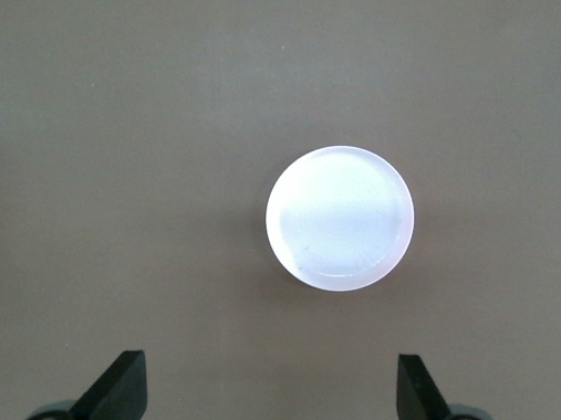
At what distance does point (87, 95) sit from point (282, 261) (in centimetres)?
32.1

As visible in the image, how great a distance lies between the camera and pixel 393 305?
56.5 centimetres

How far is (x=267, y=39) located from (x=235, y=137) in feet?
0.412

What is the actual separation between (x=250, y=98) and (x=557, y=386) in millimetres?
567

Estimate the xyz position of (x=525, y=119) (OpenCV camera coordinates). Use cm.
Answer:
(30.6, -11.3, 51.6)

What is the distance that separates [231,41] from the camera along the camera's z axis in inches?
20.62

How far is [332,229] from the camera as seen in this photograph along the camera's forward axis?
54.9cm

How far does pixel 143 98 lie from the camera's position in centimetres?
54.2

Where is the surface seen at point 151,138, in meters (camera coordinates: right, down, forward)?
(-0.163, -0.090, 0.549)

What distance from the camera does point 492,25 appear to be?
0.501 m

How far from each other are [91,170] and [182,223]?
0.134 m

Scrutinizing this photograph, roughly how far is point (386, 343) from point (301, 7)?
0.446 m

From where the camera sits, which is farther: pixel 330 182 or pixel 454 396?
pixel 454 396

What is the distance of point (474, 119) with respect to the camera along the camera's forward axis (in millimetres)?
520

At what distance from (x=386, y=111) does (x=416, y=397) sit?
452 millimetres

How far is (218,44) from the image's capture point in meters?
0.525

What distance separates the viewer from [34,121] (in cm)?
55.5

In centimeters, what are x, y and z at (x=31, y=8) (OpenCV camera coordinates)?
(-30.3, -24.6, 53.3)

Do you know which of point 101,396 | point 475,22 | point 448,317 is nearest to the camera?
point 101,396

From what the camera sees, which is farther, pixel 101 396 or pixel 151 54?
pixel 151 54

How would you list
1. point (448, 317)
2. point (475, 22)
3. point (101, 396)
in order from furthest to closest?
point (448, 317) > point (475, 22) > point (101, 396)

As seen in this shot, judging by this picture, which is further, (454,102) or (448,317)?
(448,317)

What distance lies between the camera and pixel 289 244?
555mm
